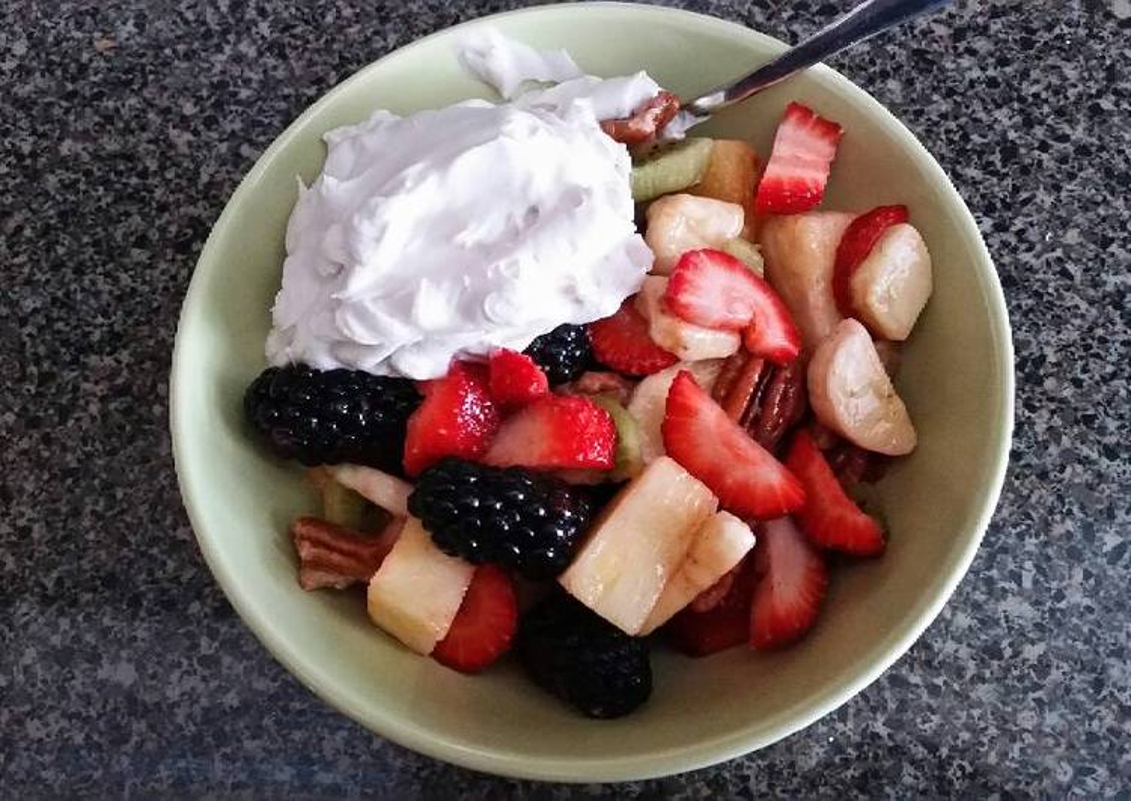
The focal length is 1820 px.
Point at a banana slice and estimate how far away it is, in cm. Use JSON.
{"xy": [859, 393], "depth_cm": 33.2}
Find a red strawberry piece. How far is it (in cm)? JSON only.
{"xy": [725, 455], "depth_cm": 32.2}
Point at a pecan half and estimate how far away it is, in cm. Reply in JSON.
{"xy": [339, 553], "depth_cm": 33.2}
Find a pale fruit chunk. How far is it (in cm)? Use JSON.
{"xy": [639, 544], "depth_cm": 31.6}
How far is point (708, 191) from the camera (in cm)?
35.7
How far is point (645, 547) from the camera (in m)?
0.316
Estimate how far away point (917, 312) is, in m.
0.340
